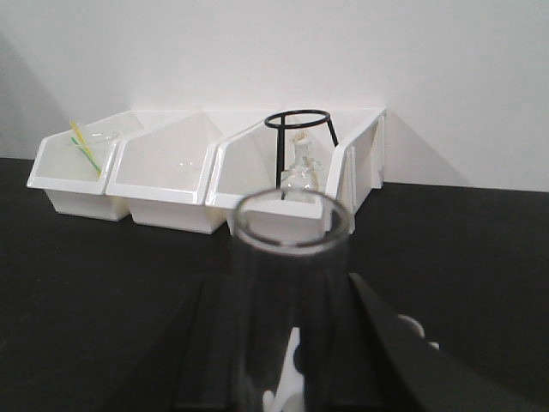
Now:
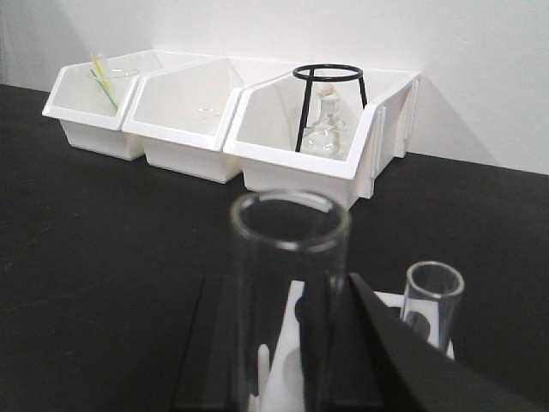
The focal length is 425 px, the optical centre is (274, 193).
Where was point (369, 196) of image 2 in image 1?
[351, 232]
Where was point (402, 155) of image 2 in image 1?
[380, 186]
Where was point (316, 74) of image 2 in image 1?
[286, 121]
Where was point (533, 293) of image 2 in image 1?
[515, 311]
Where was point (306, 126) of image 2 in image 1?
[284, 170]
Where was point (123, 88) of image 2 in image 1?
[104, 152]
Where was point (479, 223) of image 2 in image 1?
[458, 246]
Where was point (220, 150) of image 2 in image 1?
[203, 203]
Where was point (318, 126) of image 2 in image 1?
[295, 169]
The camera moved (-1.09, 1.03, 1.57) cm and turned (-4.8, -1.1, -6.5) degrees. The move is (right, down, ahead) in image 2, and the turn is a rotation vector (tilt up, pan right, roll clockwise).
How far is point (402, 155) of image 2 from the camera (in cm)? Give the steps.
Same point in image 1: (380, 186)
Lens distortion: small
Corrected for the turn = (380, 186) rotated by (4.8, 1.1, 6.5) degrees = (391, 163)
Shift in x = 391 − 402 = -11 px
Pixels from centre = 391 − 274 = 117 px
Depth = (focal length × move right − pixels from centre × move ahead) ÷ shift = (425 × (-1.09) − 117 × 1.57) ÷ (-11) = (-463.25 − 183.69) ÷ (-11) = -646.94 ÷ (-11) = 58.8 cm
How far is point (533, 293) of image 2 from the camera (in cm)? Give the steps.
Same point in image 1: (515, 311)
Lens distortion: small
Corrected for the turn = (515, 311) rotated by (4.8, 1.1, 6.5) degrees = (508, 301)
Shift in x = 508 − 533 = -25 px
Pixels from centre = 508 − 274 = 234 px
Depth = (focal length × move right − pixels from centre × move ahead) ÷ shift = (425 × (-1.09) − 234 × 1.57) ÷ (-25) = (-463.25 − 367.38) ÷ (-25) = -830.63 ÷ (-25) = 33.2 cm
